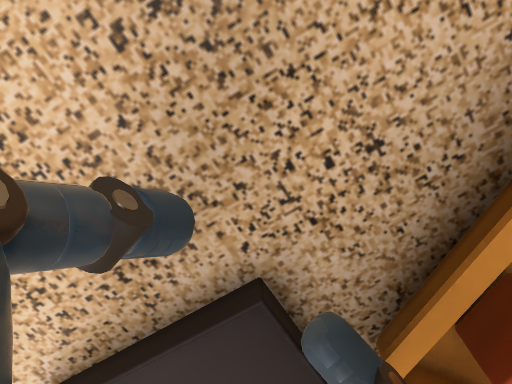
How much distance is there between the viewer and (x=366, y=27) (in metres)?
0.160

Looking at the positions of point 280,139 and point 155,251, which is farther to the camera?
point 280,139

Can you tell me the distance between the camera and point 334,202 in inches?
7.47

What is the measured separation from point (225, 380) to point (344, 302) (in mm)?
75

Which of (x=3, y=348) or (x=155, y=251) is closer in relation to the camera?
(x=3, y=348)

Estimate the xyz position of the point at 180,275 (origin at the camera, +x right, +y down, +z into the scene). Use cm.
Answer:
(-3.5, 3.9, 20.1)

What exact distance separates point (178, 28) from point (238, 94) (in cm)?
3.2

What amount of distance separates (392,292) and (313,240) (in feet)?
0.170

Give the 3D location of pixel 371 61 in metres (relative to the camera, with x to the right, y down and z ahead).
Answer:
(0.044, -0.050, 0.165)

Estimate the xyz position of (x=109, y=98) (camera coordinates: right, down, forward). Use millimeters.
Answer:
(-56, -35, 164)

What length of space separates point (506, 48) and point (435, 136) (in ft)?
0.134

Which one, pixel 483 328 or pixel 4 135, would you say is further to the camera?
pixel 483 328

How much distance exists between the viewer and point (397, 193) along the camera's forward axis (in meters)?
0.190

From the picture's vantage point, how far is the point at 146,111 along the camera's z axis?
0.549ft

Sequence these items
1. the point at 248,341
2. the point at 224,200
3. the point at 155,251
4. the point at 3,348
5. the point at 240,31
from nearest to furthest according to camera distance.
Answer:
the point at 3,348 < the point at 155,251 < the point at 240,31 < the point at 224,200 < the point at 248,341

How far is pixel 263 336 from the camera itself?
0.703 feet

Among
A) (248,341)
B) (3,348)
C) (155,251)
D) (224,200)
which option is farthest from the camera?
(248,341)

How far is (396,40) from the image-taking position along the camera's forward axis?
162 mm

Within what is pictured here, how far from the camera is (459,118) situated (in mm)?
177

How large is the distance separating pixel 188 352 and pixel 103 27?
0.153 m

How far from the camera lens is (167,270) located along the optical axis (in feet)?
0.653

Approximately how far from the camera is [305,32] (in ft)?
0.522

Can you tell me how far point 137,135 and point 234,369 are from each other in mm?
130
